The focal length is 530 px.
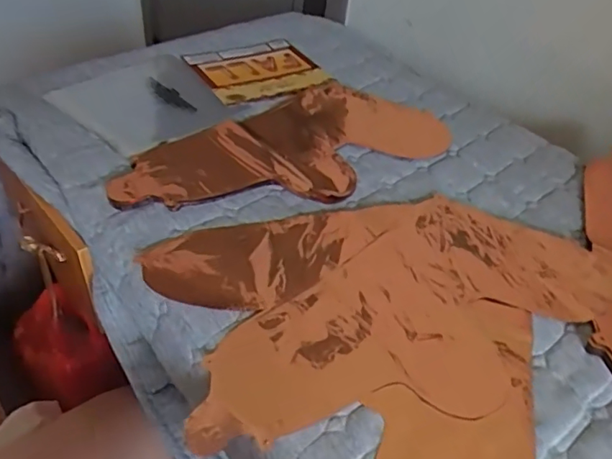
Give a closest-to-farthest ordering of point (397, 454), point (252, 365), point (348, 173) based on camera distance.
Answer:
1. point (397, 454)
2. point (252, 365)
3. point (348, 173)

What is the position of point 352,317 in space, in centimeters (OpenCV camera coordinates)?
(4.4, 8.2, 49.8)

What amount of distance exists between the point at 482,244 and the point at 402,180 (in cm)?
13.3

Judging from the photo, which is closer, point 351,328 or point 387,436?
point 387,436

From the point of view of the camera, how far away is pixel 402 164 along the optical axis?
2.262ft

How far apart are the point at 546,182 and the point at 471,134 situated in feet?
0.410

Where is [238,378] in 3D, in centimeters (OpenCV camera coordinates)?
(-5.8, 12.9, 46.1)

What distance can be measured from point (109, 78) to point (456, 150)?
493mm

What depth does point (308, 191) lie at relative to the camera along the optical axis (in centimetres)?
62.8

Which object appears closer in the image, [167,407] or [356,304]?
[356,304]

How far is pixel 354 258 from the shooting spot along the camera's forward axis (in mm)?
557

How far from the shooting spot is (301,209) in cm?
60.4

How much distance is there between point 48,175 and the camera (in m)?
0.612

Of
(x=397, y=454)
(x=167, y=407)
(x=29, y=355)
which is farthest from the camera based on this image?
(x=29, y=355)

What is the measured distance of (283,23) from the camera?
91.2 centimetres

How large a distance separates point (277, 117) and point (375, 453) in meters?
0.476

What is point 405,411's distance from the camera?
43.9 cm

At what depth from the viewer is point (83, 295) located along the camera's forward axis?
2.315 ft

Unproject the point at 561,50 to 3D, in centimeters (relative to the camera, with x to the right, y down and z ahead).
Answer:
(49.9, -34.9, 103.8)

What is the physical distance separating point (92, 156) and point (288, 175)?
22.9 centimetres

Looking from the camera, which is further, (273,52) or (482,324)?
(273,52)

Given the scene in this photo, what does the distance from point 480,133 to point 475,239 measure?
0.755ft

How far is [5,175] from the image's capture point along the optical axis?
747mm
